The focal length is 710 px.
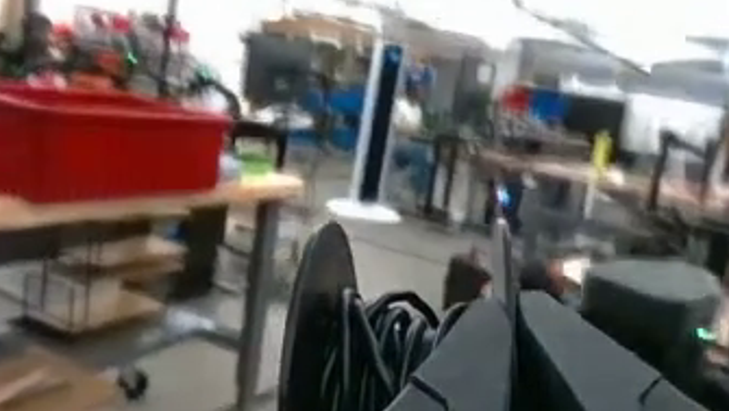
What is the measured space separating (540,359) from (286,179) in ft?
7.461

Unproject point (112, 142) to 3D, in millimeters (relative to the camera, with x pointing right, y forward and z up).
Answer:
(-544, 1609, 138)

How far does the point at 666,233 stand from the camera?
9.903 ft

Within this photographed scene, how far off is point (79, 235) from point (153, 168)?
0.842 m

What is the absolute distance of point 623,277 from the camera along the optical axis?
0.316m

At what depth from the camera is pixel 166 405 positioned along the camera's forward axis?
2.749m

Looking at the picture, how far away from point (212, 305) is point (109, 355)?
150.3 cm

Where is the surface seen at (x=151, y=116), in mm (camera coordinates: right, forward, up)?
(-481, 1679, 205)

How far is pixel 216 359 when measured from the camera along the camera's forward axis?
323.0 centimetres

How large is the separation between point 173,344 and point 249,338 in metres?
0.246

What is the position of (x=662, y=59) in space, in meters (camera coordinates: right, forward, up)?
(2.330, 5.267, 1.142)

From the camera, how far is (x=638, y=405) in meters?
0.065

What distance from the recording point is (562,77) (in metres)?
5.573

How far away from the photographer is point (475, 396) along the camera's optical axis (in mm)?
70

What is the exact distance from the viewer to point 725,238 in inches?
120.62

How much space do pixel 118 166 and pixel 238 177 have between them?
543mm

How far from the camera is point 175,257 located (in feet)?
8.454
